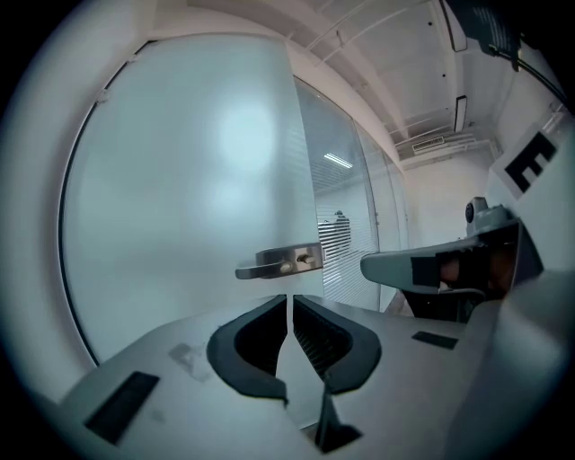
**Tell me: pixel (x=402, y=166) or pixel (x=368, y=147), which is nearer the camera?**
pixel (x=368, y=147)

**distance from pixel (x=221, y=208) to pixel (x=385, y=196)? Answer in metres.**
2.02m

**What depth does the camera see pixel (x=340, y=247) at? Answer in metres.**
0.85m

